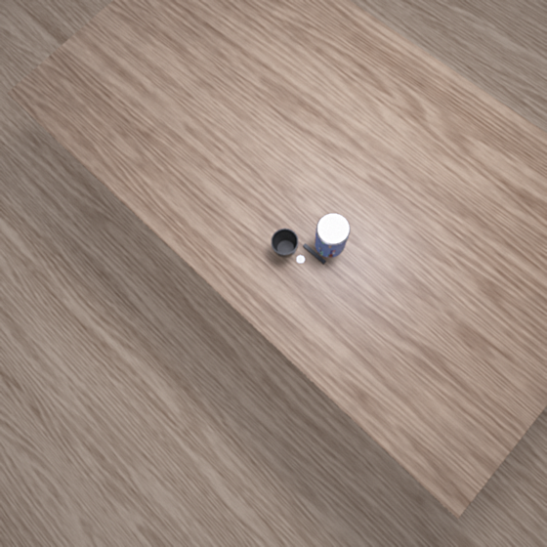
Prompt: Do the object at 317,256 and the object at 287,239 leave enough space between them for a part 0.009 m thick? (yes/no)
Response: Yes

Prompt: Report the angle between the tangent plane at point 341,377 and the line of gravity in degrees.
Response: 90

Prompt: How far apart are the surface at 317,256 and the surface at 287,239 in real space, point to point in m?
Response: 0.086

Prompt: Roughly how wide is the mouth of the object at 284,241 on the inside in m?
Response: 0.059

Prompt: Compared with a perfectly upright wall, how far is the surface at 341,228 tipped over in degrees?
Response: 90

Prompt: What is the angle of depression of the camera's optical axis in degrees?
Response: 76

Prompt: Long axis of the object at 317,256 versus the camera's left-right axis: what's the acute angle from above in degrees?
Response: 43

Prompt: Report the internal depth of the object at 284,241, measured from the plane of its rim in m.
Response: 0.056

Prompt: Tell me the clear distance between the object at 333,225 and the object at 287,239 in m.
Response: 0.040

